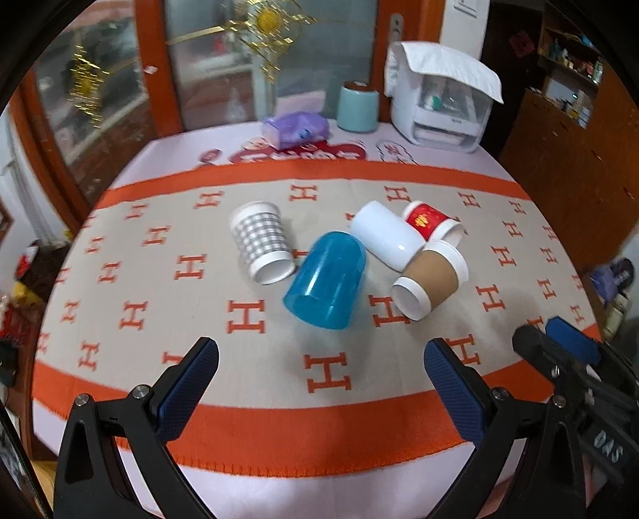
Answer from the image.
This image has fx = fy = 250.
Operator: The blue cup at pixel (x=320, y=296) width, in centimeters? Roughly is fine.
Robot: 7cm or so.
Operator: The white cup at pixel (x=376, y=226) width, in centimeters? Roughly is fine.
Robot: 6cm or so.
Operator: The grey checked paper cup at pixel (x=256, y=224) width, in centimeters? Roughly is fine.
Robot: 6cm or so.
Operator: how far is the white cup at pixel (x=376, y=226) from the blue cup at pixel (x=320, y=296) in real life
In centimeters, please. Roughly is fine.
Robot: Roughly 12cm.
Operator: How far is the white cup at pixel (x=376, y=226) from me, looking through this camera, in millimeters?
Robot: 305mm or so.
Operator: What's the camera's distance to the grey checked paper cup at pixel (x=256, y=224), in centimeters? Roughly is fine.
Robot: 28cm or so.
